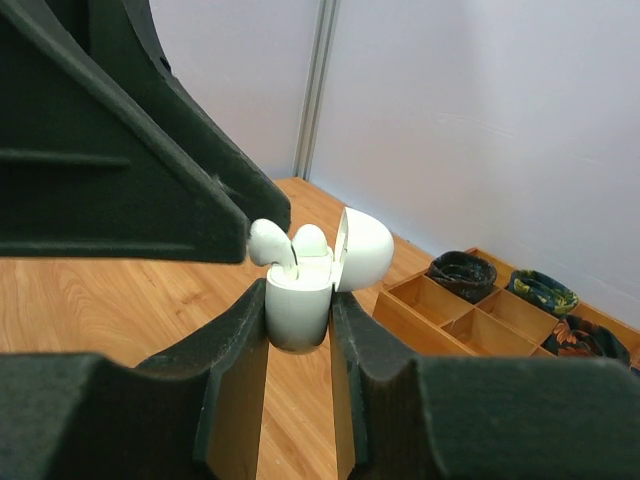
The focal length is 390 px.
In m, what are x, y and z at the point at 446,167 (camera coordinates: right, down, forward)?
(0.232, -0.125, 0.695)

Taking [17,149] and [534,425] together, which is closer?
[534,425]

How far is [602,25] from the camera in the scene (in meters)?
0.491

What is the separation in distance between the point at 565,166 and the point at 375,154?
0.354 metres

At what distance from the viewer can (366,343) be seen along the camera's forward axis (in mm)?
85

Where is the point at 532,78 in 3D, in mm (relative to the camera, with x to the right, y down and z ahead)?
(315, -232, 563)

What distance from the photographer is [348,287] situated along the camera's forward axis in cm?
11.8

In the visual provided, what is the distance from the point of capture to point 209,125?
138 millimetres

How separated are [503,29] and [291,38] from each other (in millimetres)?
418

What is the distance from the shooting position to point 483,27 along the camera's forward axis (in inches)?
23.55

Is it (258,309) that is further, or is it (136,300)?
(136,300)

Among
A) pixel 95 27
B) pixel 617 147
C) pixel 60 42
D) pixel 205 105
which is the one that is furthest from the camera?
pixel 205 105

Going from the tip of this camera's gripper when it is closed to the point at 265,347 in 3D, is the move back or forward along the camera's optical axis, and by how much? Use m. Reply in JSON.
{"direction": "back", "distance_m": 0.026}

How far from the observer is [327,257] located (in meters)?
0.129

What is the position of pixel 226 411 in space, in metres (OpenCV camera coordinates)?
(-0.017, 0.032, 0.071)

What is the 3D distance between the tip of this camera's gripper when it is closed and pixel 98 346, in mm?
350

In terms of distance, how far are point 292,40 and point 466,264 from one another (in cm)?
57.8

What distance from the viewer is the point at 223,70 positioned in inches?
29.43

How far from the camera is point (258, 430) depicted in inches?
4.41

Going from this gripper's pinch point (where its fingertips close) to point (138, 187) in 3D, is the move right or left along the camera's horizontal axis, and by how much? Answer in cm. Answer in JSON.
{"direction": "left", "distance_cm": 3.7}

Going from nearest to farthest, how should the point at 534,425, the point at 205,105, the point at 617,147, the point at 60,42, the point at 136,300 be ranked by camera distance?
the point at 534,425 < the point at 60,42 < the point at 136,300 < the point at 617,147 < the point at 205,105

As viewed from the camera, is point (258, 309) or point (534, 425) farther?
point (258, 309)

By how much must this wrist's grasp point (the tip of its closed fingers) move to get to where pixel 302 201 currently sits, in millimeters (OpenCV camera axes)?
(-25, -96, 683)

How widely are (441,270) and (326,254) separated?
0.469 m

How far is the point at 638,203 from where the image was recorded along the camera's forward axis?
500 millimetres

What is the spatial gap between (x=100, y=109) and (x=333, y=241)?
61.4 cm

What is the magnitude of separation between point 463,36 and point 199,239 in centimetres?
67.7
